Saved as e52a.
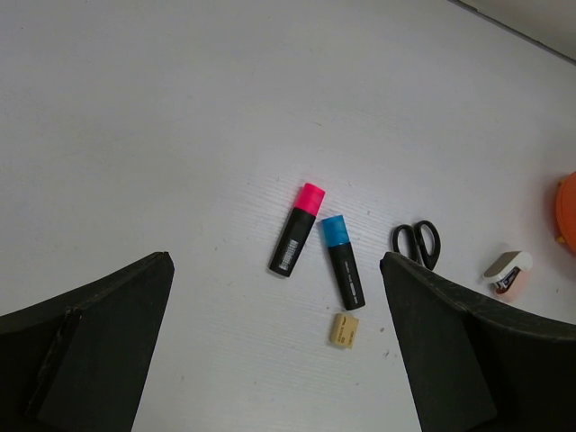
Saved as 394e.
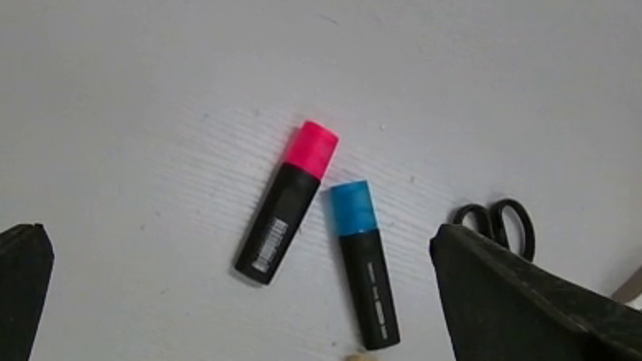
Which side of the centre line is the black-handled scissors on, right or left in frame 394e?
Right.
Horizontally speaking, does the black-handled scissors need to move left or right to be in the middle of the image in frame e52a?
Left.
